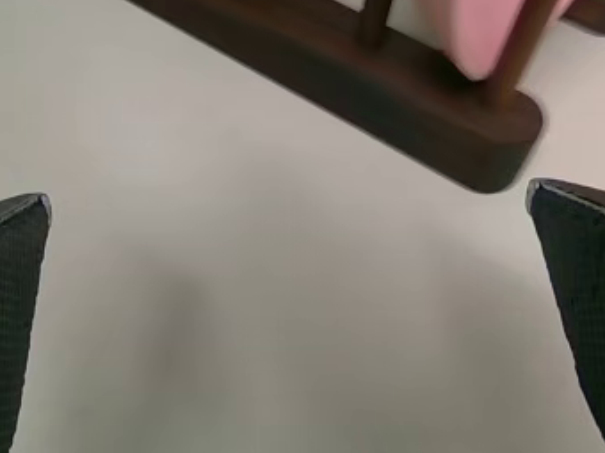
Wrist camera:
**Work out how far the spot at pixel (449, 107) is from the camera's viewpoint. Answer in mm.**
186 millimeters.

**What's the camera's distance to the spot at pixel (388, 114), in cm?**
19.5 centimeters.

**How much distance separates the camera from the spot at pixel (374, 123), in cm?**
19.9 centimeters.

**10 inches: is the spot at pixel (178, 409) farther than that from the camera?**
Nope.

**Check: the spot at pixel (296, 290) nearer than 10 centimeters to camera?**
Nope.

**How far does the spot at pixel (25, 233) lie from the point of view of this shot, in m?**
0.088 meters.

